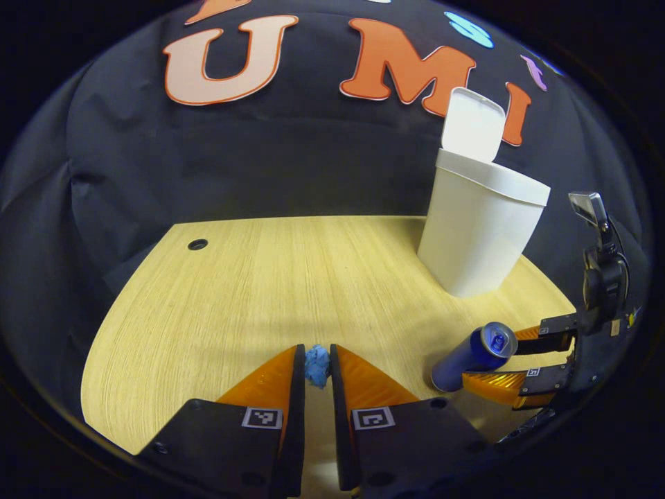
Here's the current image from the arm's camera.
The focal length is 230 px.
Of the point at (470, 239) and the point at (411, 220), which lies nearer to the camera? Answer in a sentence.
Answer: Between the point at (470, 239) and the point at (411, 220), the one more in the foreground is the point at (470, 239).
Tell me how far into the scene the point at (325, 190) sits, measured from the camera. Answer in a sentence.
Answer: Along the camera's viewing axis, the point at (325, 190) is 54.7cm out.
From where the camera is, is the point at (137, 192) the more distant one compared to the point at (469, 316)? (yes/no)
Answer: yes
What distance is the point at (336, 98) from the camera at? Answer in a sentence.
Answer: In this image, the depth of the point at (336, 98) is roughly 37.8cm.
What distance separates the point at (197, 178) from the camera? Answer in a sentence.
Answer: In camera coordinates, the point at (197, 178) has a depth of 45.1cm.
